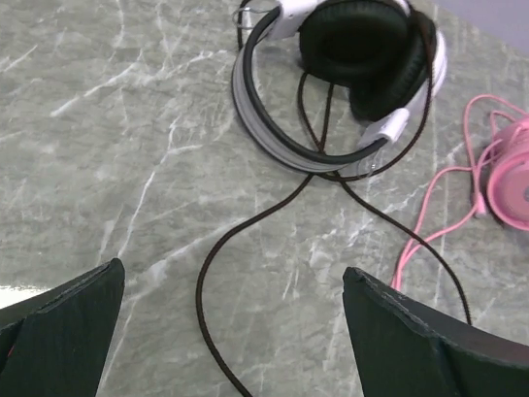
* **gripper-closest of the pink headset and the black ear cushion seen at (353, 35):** The black ear cushion.
